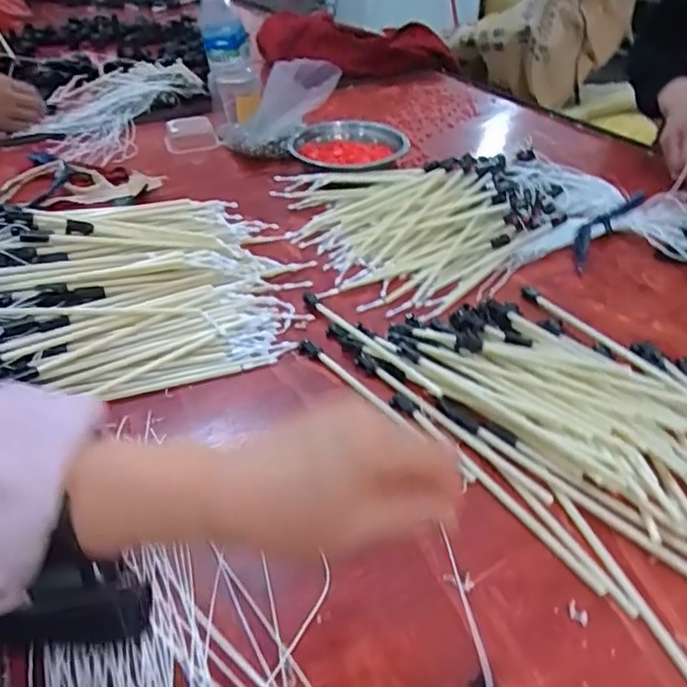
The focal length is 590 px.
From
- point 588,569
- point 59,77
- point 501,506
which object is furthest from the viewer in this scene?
point 59,77

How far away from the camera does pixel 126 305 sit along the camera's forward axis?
525mm

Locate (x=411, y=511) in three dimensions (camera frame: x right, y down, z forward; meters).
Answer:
(0.033, 0.080, 0.282)

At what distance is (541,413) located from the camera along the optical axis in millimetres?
439

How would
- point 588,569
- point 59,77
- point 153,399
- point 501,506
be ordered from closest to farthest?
1. point 588,569
2. point 501,506
3. point 153,399
4. point 59,77

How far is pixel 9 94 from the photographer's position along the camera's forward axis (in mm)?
908

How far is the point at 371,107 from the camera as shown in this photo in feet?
3.722

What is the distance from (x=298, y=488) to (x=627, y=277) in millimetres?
518

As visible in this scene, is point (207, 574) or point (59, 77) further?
point (59, 77)

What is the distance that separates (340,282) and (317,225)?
0.354 feet

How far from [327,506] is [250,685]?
0.413 feet

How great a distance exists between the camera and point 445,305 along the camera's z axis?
23.29 inches

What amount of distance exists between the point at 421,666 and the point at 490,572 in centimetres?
7.3

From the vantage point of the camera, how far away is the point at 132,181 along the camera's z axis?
78.1cm

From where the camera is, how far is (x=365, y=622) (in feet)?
1.134

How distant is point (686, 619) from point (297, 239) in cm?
51.5

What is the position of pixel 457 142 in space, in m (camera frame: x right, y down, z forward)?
(0.198, -0.349, 1.026)

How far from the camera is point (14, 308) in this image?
0.491m

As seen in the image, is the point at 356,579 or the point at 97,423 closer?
the point at 97,423

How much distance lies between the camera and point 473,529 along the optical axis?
387 mm

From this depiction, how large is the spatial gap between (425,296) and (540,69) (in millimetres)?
1332

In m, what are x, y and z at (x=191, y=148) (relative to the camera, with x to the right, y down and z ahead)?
(-0.245, -0.314, 0.953)

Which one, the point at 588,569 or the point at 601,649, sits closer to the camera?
the point at 601,649
